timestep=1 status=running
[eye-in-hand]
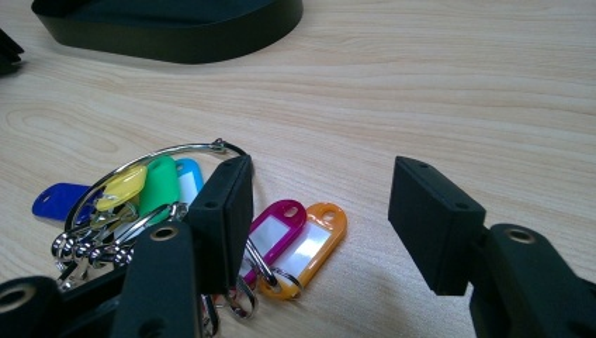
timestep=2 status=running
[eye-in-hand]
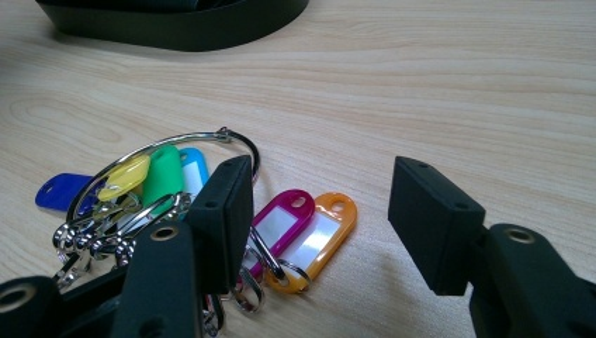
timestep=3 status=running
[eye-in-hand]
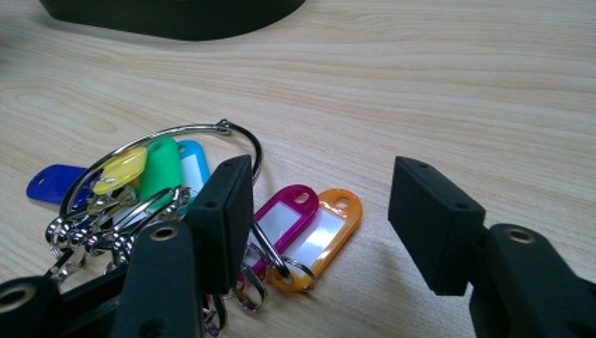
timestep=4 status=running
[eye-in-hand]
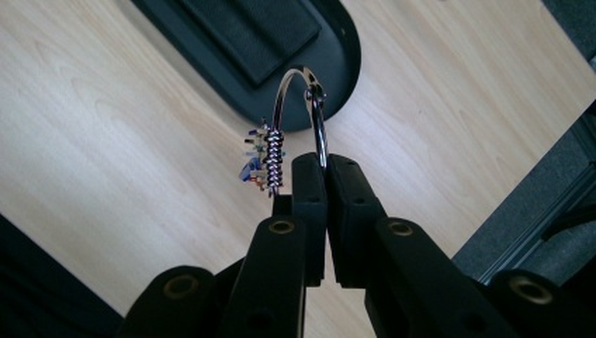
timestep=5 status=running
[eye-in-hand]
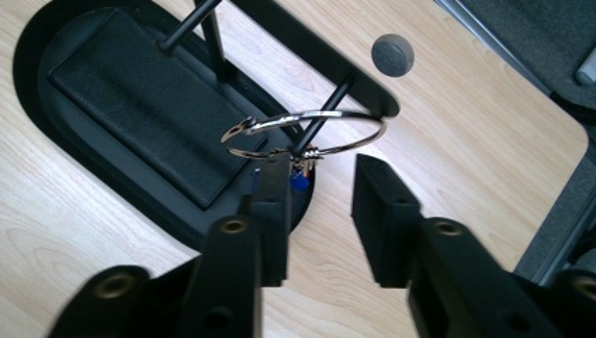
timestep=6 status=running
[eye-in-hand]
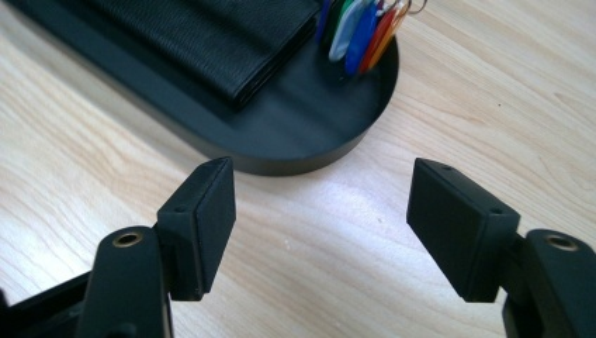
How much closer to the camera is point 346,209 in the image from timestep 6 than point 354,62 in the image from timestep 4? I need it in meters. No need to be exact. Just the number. 0.14
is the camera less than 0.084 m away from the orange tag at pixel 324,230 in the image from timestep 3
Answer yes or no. No.
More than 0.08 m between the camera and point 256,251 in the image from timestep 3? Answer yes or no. Yes.
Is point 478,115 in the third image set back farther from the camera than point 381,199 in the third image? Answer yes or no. Yes.
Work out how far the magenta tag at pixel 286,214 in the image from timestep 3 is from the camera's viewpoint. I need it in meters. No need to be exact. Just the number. 0.12
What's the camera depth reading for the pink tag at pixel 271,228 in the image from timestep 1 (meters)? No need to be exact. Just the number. 0.13
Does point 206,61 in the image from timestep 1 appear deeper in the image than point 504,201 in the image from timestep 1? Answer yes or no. Yes.
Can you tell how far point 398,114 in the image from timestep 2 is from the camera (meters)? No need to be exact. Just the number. 0.16
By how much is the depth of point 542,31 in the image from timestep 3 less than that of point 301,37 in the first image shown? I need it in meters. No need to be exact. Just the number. 0.06
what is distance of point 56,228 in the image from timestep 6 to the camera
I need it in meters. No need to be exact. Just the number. 0.16
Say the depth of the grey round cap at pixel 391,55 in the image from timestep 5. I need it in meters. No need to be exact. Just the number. 0.33
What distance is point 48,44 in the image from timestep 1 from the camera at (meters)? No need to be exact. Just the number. 0.31
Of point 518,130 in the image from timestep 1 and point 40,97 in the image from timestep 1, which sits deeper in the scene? point 40,97 in the image from timestep 1
